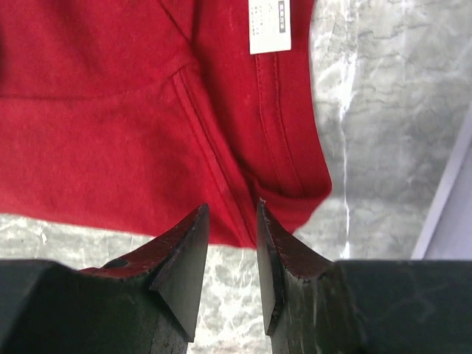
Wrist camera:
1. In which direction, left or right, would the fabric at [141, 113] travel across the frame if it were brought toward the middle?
right
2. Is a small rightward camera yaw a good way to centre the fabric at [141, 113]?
no
